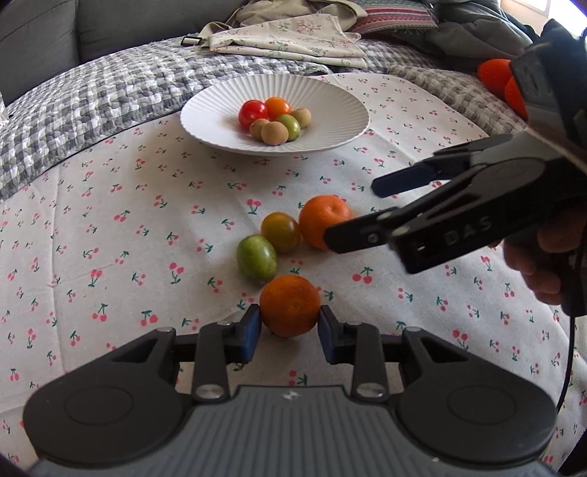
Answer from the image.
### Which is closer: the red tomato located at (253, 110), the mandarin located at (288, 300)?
Between the red tomato located at (253, 110) and the mandarin located at (288, 300), the lens is nearest to the mandarin.

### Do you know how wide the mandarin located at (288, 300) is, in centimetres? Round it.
The mandarin located at (288, 300) measures 3 centimetres across.

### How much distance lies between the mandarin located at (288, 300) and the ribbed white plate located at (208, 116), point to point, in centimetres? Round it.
The straight-line distance between the mandarin located at (288, 300) and the ribbed white plate located at (208, 116) is 25 centimetres.

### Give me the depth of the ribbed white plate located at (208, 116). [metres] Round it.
From the viewpoint of this photo, the ribbed white plate located at (208, 116) is 0.28 metres away.

